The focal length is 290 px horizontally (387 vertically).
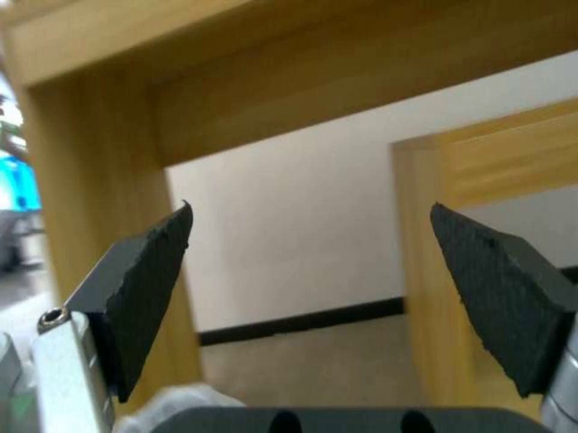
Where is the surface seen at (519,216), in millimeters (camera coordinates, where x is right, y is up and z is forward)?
(805, -1, 1008)

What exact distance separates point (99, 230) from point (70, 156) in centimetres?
12.2

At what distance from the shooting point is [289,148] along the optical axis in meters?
1.12

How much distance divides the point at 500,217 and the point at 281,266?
802mm

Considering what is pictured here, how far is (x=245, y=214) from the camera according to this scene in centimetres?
117.0

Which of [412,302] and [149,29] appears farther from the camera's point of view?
[412,302]

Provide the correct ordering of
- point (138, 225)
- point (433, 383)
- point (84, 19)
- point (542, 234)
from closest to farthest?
point (84, 19) → point (433, 383) → point (138, 225) → point (542, 234)

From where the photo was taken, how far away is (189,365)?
0.90 m

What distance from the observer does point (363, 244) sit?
1125 millimetres

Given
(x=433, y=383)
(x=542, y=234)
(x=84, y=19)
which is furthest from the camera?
(x=542, y=234)

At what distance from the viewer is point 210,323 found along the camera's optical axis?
4.076 ft

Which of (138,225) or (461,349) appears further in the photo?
(138,225)

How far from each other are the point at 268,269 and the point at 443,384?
0.74 metres

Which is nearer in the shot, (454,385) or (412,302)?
(454,385)

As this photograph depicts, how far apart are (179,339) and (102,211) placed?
0.37 meters

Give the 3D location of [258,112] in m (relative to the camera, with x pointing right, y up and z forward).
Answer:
(-0.085, 0.212, 0.793)

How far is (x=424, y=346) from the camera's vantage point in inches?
26.52

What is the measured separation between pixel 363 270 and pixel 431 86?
58.1cm

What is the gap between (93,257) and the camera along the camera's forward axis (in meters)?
0.59

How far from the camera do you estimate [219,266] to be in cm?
120.9

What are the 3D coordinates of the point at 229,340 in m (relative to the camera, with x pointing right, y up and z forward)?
(-0.250, -0.384, 1.202)

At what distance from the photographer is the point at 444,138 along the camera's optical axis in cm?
43.0

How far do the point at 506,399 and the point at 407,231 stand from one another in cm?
30.2
